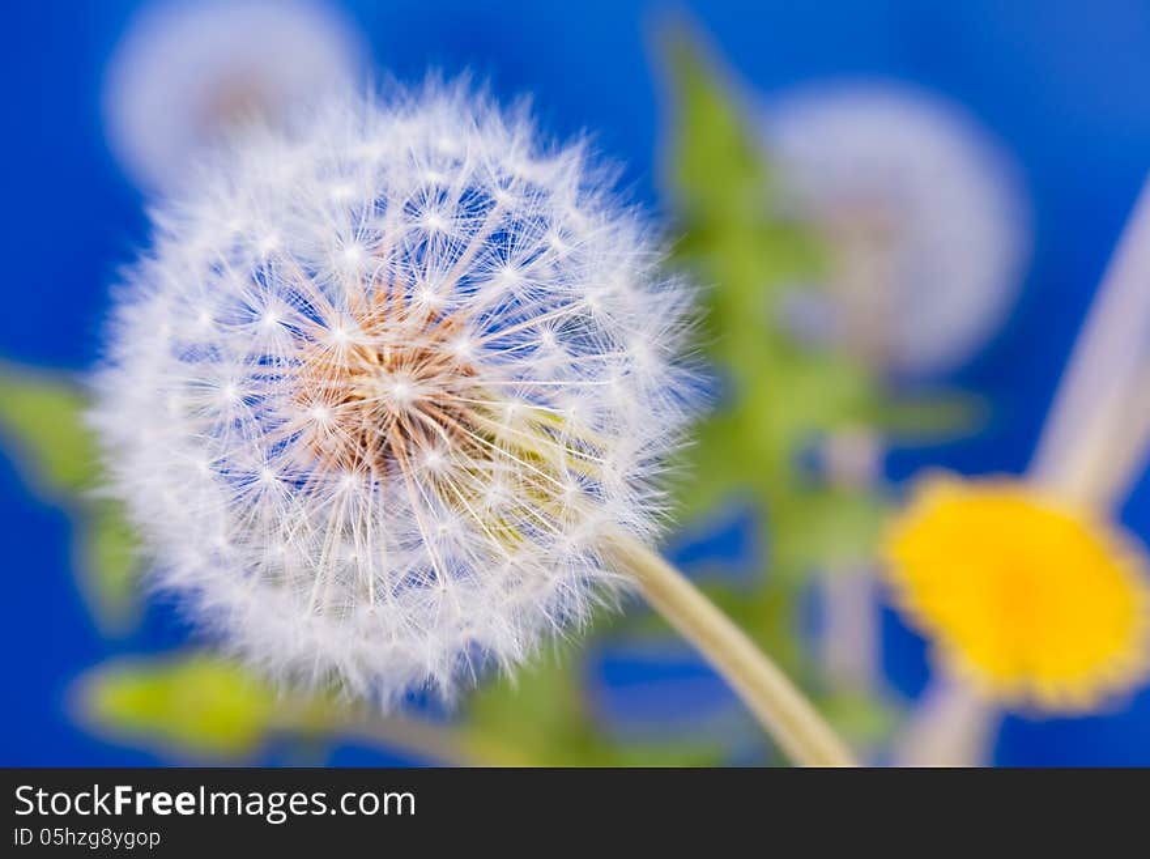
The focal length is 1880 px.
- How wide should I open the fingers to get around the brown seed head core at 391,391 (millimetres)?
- 13 mm.
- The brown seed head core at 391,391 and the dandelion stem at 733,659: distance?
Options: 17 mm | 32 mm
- 32 mm
